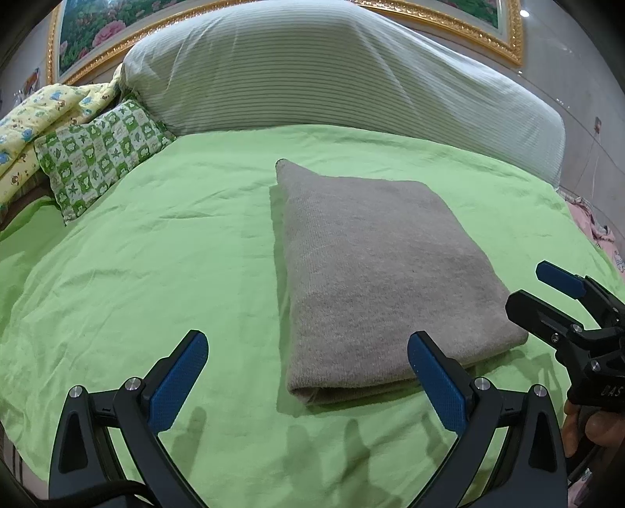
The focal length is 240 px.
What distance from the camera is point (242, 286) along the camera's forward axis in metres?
0.26

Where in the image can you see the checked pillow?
[98, 156]

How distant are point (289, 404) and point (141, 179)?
0.59 metres

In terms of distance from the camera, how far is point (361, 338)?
169 millimetres

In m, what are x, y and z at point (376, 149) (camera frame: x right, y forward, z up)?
(0.160, 0.517, 0.261)

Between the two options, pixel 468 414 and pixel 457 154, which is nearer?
pixel 468 414

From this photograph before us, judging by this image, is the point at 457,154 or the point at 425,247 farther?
the point at 457,154

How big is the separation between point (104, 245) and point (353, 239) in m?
0.42

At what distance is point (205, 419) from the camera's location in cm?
15.6

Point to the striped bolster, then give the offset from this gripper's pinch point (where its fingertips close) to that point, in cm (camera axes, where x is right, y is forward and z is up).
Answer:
[332, 74], offset (5.7, 34.1, 49.8)

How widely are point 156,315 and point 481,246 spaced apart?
45.7 cm

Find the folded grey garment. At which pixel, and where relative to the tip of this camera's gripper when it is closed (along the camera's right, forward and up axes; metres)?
(375, 266), offset (0.058, 0.075, 0.028)

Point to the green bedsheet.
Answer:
(156, 274)

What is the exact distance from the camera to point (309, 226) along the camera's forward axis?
9.52 inches

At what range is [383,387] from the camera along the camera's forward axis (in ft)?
0.56

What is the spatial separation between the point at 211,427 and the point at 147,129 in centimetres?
81.2

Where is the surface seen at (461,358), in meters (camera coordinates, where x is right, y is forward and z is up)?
(0.133, 0.166, -0.087)

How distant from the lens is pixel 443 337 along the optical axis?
0.571 feet

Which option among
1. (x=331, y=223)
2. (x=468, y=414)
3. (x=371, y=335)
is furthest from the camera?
(x=331, y=223)

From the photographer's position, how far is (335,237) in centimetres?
22.7

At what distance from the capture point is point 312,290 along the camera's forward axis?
0.19 m
